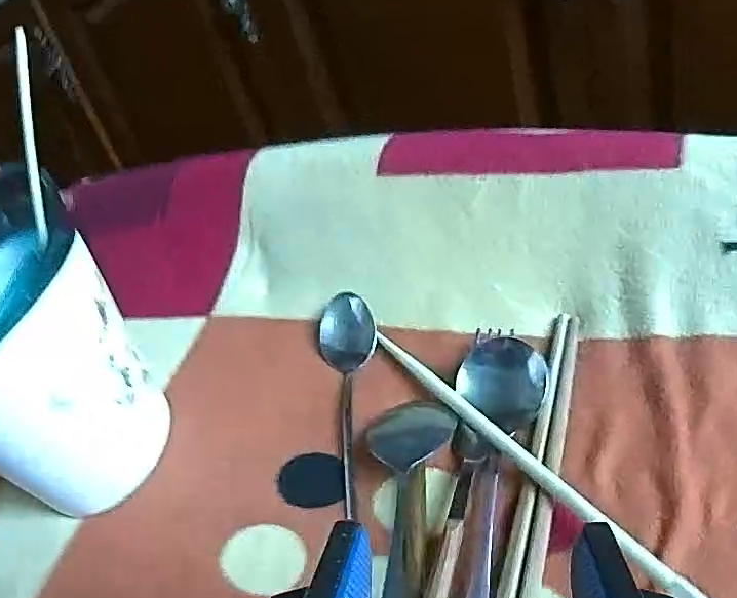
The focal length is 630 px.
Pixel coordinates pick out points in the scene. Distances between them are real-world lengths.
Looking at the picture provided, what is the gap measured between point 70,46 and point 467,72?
656mm

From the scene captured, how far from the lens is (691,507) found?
202 mm

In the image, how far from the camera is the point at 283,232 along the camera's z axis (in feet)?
1.238

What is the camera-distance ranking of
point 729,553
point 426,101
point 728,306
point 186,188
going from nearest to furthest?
point 729,553, point 728,306, point 186,188, point 426,101

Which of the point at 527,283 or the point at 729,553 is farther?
the point at 527,283

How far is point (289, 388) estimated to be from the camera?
1.038 feet

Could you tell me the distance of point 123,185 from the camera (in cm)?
46.5

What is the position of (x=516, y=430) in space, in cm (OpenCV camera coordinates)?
(6.1, 5.4, 25.2)

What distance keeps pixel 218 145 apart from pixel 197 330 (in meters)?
0.648

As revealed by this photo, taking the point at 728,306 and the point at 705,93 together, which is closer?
the point at 728,306

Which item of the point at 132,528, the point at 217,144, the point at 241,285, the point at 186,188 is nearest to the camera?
the point at 132,528

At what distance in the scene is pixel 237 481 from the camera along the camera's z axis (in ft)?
0.928

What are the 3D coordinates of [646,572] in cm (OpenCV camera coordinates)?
(9.5, 9.4, 19.0)

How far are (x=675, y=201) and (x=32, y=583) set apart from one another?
37.4cm

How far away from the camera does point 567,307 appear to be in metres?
0.287

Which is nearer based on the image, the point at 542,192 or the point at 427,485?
the point at 427,485

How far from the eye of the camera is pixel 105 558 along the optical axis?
10.76 inches

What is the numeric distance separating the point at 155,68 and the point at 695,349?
0.878 meters

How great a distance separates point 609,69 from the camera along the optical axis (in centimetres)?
63.7

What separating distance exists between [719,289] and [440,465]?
0.146 meters

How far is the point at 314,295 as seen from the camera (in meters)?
0.355

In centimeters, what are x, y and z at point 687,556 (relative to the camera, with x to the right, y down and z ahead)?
(11.1, 8.9, 18.9)

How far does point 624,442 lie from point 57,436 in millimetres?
244
